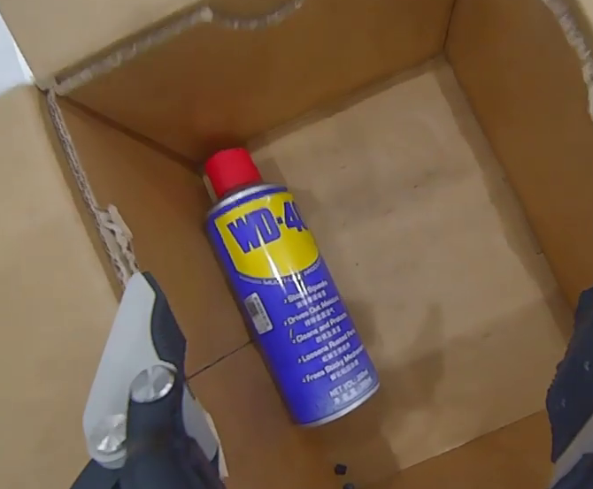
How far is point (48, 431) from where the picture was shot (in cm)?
19.4

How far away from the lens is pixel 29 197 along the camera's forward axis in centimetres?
20.4

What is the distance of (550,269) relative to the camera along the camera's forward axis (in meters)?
0.292

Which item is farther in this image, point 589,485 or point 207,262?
point 207,262

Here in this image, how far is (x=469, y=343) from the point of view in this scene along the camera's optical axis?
0.303 metres

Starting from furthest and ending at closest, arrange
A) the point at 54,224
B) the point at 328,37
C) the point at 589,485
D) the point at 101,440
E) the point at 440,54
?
the point at 440,54 → the point at 328,37 → the point at 54,224 → the point at 101,440 → the point at 589,485

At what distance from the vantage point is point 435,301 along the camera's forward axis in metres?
0.311

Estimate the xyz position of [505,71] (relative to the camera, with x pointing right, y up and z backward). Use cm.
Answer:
(12.1, 10.3, -23.2)

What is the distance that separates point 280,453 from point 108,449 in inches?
7.19

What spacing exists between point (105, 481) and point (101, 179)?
163 mm

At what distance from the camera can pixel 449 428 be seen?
0.994 ft

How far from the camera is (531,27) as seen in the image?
187 mm

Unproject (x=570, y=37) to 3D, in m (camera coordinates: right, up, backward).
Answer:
(0.116, 0.091, -0.163)

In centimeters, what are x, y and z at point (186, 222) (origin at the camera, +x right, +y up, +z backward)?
(-6.9, 1.3, -28.4)

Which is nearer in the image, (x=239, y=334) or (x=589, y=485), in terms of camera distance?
(x=589, y=485)

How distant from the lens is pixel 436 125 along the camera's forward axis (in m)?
0.316

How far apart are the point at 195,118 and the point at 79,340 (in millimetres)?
152

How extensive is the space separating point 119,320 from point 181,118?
19.5 centimetres

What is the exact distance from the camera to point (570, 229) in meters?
0.236

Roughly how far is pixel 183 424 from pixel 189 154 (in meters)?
0.269

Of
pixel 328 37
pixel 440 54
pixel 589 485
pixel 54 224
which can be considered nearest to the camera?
pixel 589 485

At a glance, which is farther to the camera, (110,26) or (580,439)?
(110,26)

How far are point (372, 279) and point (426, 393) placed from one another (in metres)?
0.097
